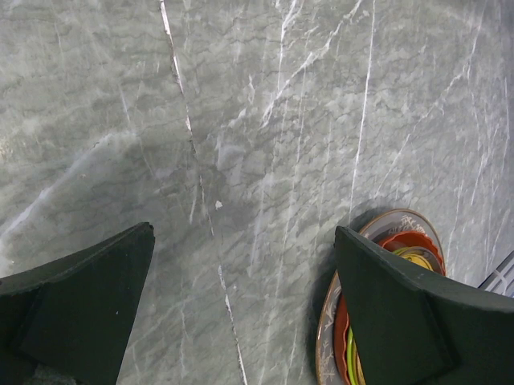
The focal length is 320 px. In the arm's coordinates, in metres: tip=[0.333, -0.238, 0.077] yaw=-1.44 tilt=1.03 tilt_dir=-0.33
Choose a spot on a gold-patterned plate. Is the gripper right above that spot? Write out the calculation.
Gold-patterned plate: at (402, 220)
Where the gripper would land: (188, 221)
Offset right in the picture ≈ 0.211 m
Offset up in the picture ≈ -0.007 m
Picture right, in the arm's axes = (cos(yaw), sin(yaw)) = (cos(-1.44), sin(-1.44)) = (0.130, -0.991)
Picture up, in the arm's axes = (-sin(yaw), cos(yaw)) = (0.991, 0.130)
Move = offset right * picture right + offset up * picture up = 0.211 * (0.130, -0.991) + (-0.007) * (0.991, 0.130) = (0.020, -0.210) m
Target = tip + move = (0.333, -0.238) + (0.020, -0.210) = (0.353, -0.448) m
Distance to move = sqrt(0.020^2 + (-0.210)^2) = 0.211 m
Lined up (within 0.02 m)? 0.211 >= 0.02, so no
